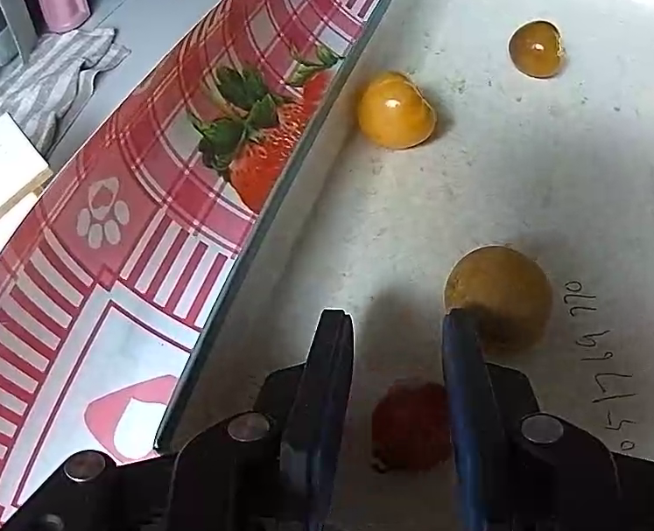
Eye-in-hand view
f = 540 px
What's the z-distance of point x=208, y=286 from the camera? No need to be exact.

Somewhere near 15 cm.

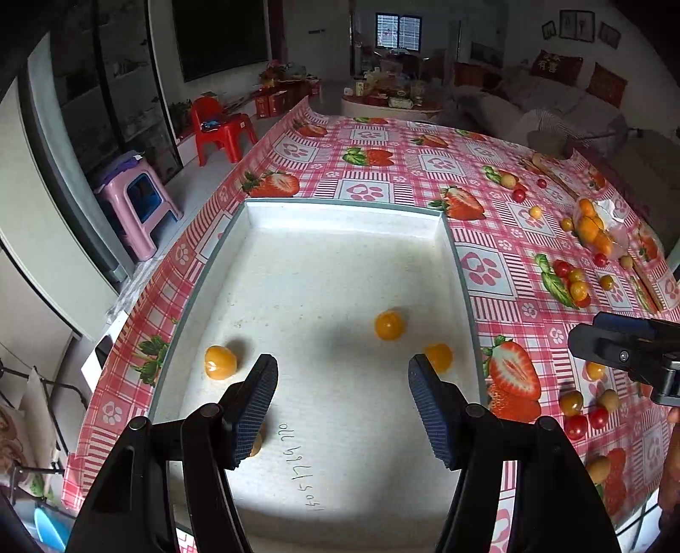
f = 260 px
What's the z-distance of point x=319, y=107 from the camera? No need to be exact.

Somewhere near 275 cm.

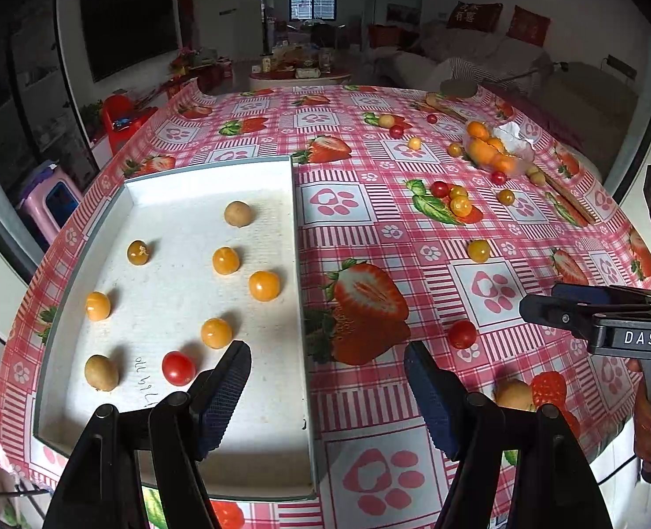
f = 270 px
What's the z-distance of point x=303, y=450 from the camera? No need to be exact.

Somewhere near 13 cm.

